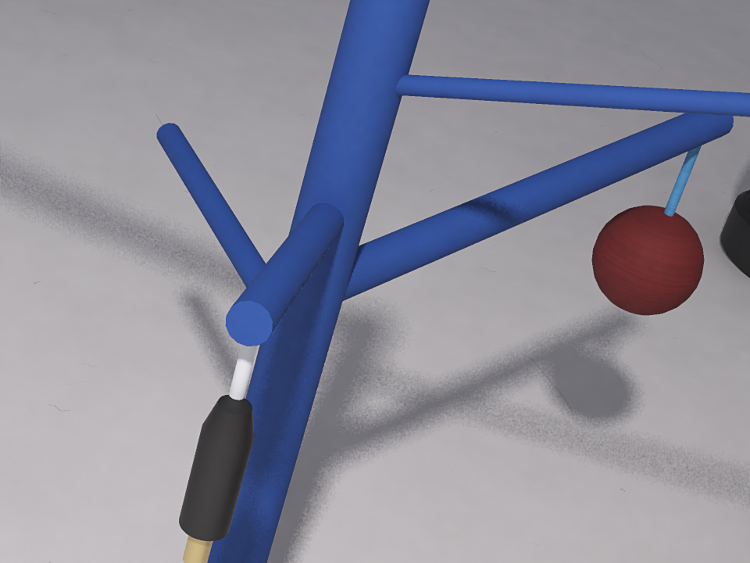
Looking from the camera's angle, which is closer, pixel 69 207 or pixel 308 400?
pixel 308 400

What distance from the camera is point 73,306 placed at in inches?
25.69

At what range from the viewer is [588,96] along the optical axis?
308 millimetres

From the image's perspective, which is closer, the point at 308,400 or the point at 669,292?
the point at 308,400

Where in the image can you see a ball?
[648,260]

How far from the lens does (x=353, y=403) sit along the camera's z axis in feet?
2.11

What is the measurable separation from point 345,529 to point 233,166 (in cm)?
34.6

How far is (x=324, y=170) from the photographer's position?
1.113ft

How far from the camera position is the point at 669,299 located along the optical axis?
18.85 inches

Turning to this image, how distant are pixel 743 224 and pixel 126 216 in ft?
1.37

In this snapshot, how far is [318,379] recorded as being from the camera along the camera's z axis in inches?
14.66

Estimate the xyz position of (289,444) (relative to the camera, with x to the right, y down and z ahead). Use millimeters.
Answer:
(-24, 45, 378)

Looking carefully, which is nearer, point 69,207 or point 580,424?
point 580,424

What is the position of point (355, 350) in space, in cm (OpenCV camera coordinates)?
(-1.0, 3.5, 68.6)

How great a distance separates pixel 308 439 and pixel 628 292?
18.7 cm

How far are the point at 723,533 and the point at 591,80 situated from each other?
0.66m

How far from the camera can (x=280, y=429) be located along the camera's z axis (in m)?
0.37

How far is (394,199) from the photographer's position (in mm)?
867
